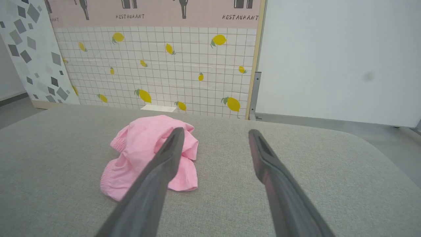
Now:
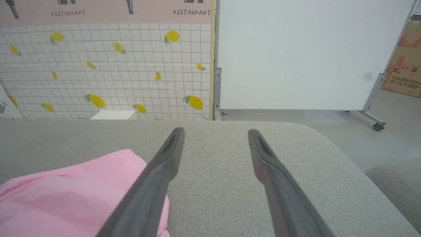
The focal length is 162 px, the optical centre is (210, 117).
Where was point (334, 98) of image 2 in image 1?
[384, 112]
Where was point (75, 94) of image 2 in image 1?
[127, 88]
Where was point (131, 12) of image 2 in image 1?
[184, 17]
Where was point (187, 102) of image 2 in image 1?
[225, 103]
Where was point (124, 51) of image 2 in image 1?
[174, 52]
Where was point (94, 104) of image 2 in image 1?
[142, 99]
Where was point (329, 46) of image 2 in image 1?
[381, 55]
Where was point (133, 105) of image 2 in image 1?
[175, 102]
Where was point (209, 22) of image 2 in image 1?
[255, 27]
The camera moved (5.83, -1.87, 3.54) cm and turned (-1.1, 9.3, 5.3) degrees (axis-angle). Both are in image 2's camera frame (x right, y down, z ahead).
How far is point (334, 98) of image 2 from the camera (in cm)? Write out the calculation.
Same point in image 1: (384, 112)
Lens distortion: too large to triangulate
Depth ≈ 118.5 cm
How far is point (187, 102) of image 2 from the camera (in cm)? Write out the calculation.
Same point in image 1: (225, 103)
Lens distortion: small
With the camera's turn undone = (225, 103) rotated by (1.1, -9.3, -5.3) degrees = (197, 100)
Disparity in x = 197 - 187 = 10 px
Pixels from centre = 197 - 210 = -13 px
Depth = (focal length × move right - pixels from centre × move ahead) / disparity = (162 × 5.83 - (-13) × 3.54) / 10 = (944.46 - (-46.02)) / 10 = 990.48 / 10 = 99.0 cm
